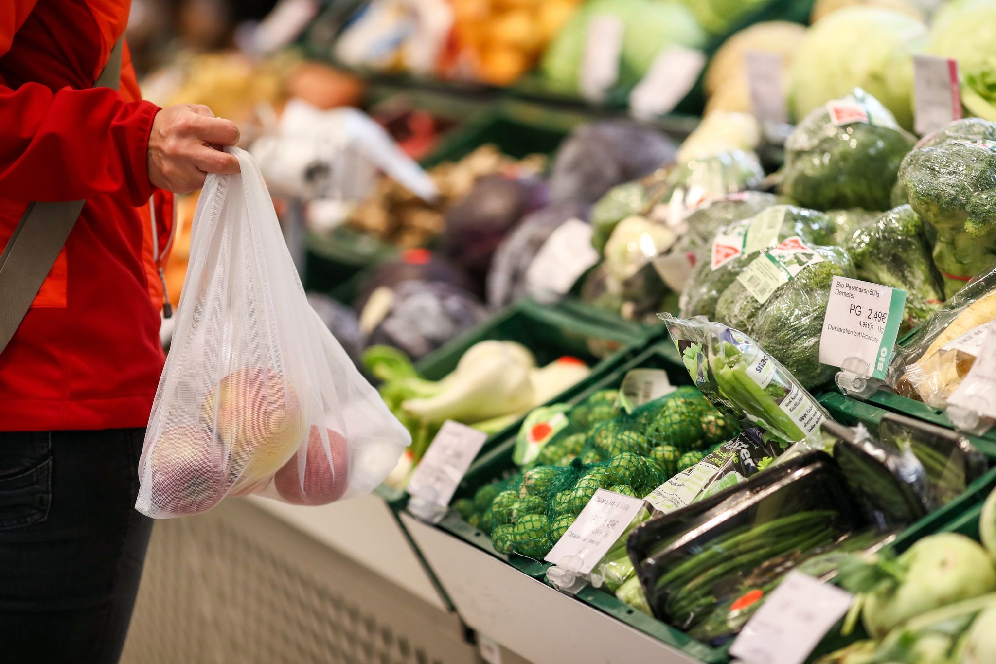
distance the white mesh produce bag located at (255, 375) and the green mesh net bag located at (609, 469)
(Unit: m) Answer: roughly 0.309 m
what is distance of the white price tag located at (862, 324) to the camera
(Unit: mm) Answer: roughly 1170 mm
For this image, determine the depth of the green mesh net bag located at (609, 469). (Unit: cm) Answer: roughly 120.9 cm
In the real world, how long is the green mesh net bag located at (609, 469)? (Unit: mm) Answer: roughly 234 mm
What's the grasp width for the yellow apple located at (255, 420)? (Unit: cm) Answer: roughly 8.5 cm
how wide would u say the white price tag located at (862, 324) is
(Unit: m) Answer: roughly 0.073 m
